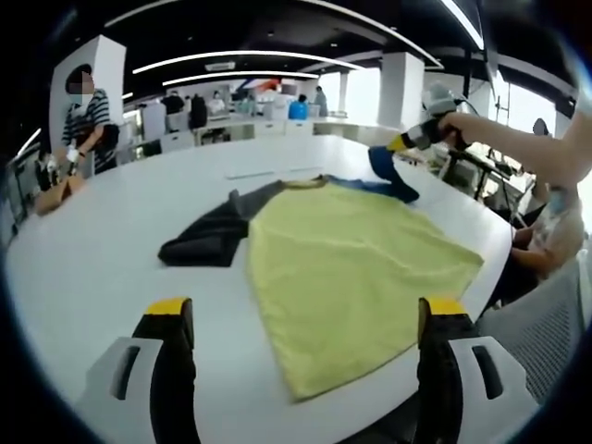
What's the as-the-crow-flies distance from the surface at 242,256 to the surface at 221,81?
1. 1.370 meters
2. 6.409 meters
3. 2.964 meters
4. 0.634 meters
2

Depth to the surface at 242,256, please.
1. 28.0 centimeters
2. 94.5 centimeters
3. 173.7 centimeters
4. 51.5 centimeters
1

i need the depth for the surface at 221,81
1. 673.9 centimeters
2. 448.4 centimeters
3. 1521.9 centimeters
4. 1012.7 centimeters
2

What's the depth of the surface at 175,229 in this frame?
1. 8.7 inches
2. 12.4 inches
2

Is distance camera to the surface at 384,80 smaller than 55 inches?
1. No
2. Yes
1

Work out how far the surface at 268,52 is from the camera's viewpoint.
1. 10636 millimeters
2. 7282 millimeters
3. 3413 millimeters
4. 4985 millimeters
3

